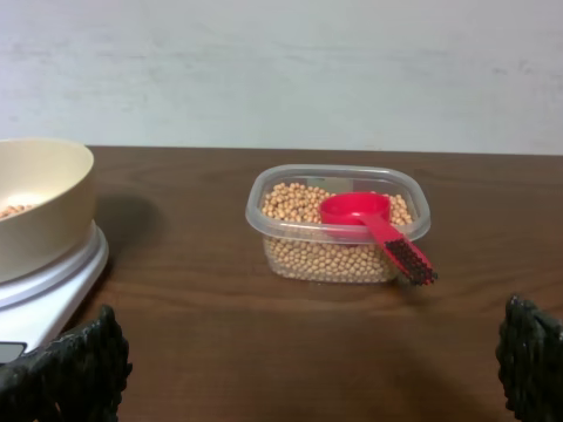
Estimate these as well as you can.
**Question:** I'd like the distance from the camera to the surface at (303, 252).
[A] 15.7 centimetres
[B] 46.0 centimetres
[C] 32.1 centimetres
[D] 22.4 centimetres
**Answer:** C

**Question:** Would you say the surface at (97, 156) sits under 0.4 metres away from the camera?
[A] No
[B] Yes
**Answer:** A

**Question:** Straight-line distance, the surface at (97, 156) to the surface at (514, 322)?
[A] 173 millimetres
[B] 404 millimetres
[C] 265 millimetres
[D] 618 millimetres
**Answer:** D

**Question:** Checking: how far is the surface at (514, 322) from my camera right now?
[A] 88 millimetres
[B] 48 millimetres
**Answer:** A

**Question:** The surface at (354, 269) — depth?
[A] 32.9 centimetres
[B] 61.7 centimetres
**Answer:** A

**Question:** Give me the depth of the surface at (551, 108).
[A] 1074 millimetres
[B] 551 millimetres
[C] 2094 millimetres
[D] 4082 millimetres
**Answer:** B

